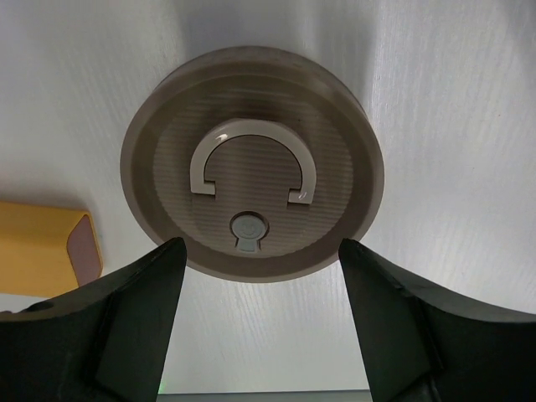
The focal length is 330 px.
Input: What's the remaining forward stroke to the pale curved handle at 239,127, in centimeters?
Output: 2.3 centimeters
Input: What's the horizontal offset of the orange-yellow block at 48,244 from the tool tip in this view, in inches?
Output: Left 4.1 inches
